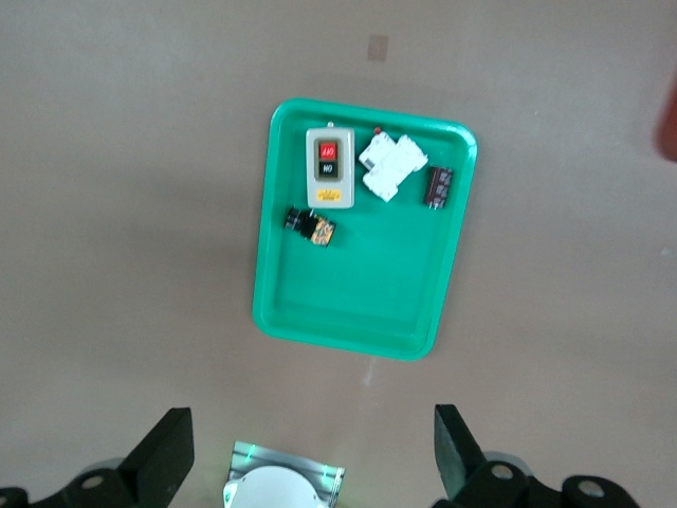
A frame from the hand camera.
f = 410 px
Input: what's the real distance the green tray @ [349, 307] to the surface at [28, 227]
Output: About 50.8 centimeters.
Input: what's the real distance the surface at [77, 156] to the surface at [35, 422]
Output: About 49.3 centimeters.
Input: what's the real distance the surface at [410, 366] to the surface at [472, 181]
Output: About 28.9 centimeters.
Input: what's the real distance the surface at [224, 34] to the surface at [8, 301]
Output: About 54.8 centimeters.
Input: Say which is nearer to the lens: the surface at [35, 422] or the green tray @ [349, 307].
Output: The green tray @ [349, 307].
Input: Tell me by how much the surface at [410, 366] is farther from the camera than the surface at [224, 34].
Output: About 10.6 centimeters.
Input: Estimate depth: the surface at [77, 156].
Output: About 58.5 centimeters.
